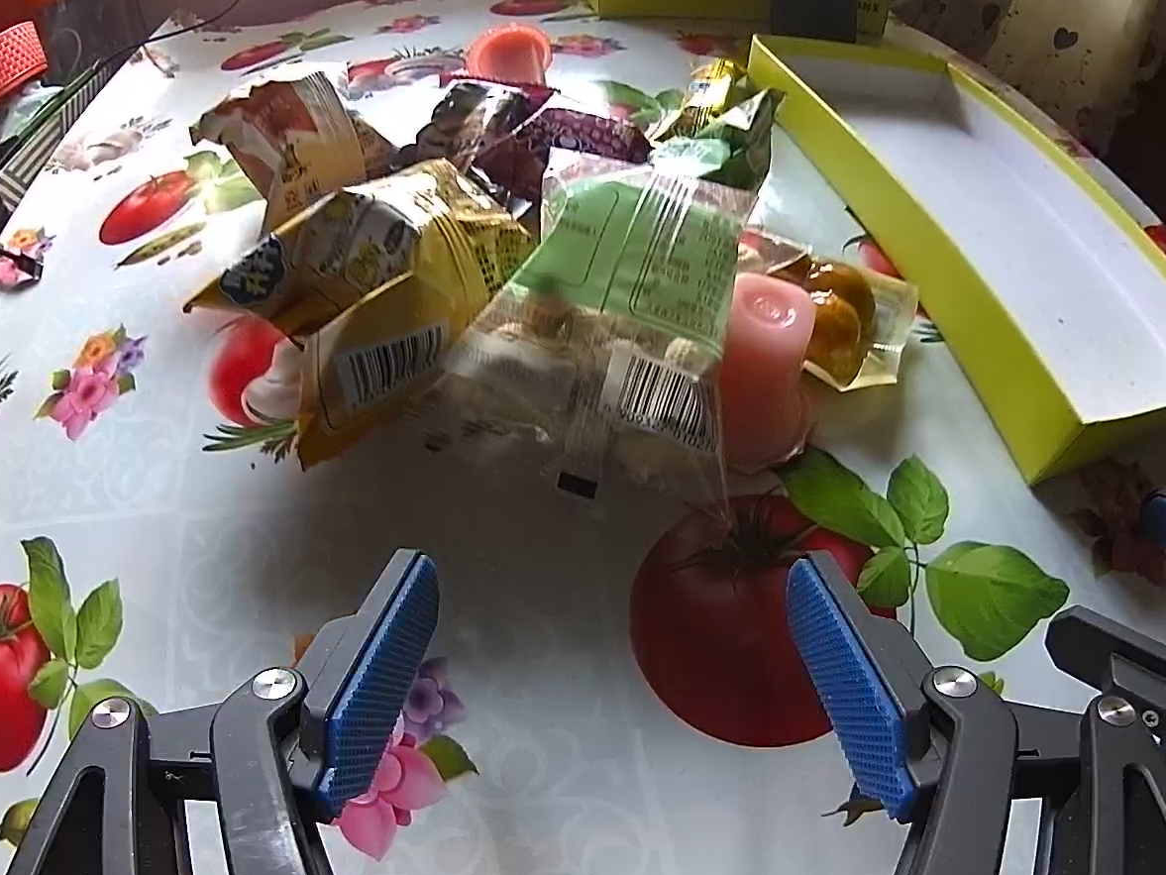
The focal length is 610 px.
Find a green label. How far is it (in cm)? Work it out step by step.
Pixel: (636, 250)
Endpoints: (555, 218), (732, 277)
Apparent size = √((732 − 555)² + (277 − 218)²) = 187 px
Physical size ≈ 4.2 cm
Distance = focal length × physical size ÷ apparent size = 610 × 4.2 ÷ 187 = 13.7 cm
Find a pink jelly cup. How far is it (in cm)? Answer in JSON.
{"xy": [509, 54], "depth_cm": 27.5}
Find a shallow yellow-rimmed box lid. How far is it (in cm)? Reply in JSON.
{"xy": [1076, 331], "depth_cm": 20.3}
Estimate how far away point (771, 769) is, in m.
0.12
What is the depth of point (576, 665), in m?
0.13
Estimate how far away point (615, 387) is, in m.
0.14
